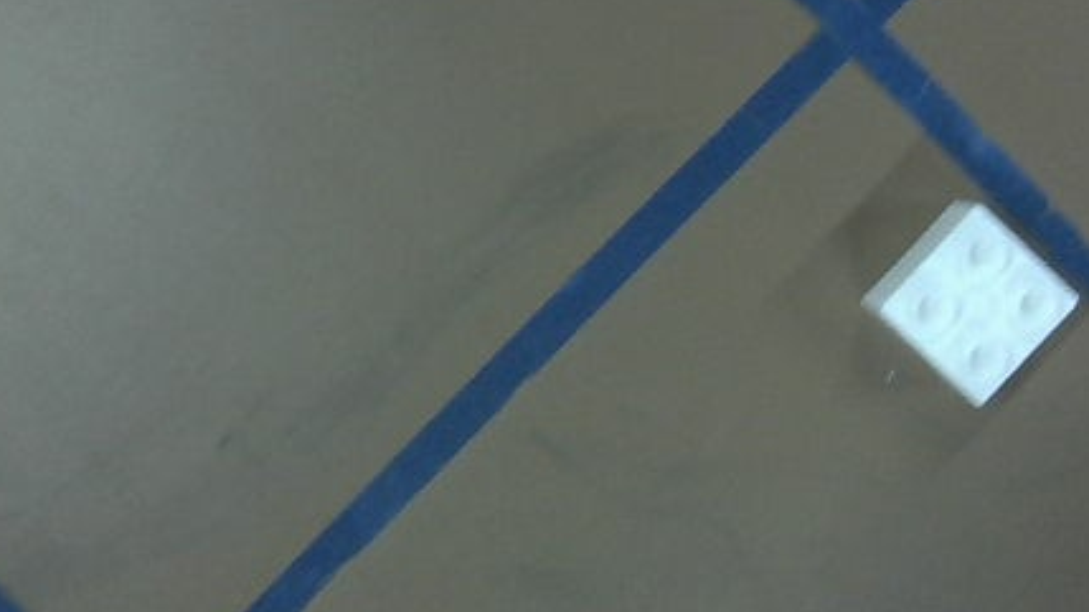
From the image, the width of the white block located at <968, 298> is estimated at 3.4 cm.
